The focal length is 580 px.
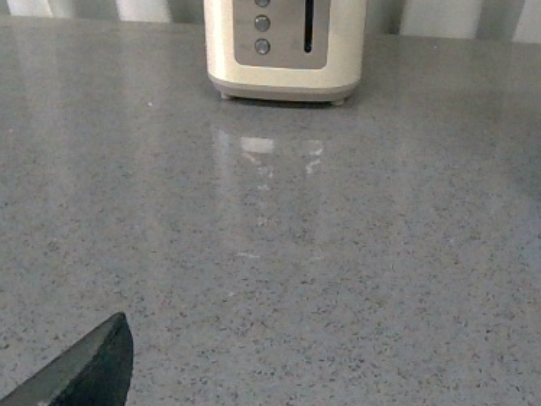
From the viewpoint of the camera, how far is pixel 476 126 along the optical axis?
52.8 cm

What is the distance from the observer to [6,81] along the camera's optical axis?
62.4 centimetres

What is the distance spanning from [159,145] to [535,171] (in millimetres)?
310

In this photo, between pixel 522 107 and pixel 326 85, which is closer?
pixel 326 85

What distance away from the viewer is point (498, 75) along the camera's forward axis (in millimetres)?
654

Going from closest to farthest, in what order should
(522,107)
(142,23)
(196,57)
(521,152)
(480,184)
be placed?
(480,184), (521,152), (522,107), (196,57), (142,23)

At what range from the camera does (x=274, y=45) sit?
513 millimetres

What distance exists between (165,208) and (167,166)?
64mm

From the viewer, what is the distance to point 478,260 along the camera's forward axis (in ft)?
1.156

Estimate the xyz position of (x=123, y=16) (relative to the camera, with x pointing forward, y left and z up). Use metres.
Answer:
(0.820, 0.202, 0.259)

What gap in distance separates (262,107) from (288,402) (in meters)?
0.349

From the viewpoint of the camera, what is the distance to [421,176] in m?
0.443

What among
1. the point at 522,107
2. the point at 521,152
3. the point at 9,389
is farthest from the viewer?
the point at 522,107

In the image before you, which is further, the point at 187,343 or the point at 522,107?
the point at 522,107

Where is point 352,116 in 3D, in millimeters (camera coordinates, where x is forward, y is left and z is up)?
(546, -78, 82)

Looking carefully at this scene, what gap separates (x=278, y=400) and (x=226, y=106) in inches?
13.98

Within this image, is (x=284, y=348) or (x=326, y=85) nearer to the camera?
(x=284, y=348)

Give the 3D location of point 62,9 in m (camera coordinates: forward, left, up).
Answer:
(0.831, 0.288, 0.271)

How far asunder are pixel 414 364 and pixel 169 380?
0.119 m

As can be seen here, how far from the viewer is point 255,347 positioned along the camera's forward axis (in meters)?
0.293

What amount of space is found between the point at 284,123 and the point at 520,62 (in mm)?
356

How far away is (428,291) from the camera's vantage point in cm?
32.9

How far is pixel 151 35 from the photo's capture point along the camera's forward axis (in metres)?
0.775
